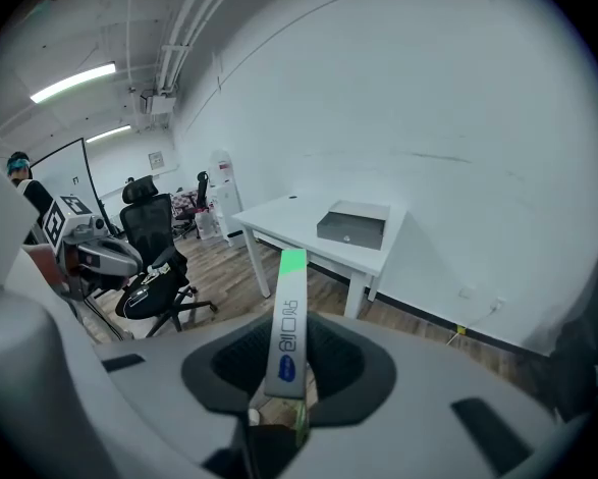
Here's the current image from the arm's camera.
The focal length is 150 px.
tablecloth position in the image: Tablecloth not visible
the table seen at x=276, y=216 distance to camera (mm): 823
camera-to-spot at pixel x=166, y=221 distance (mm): 905
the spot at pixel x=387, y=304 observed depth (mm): 1070
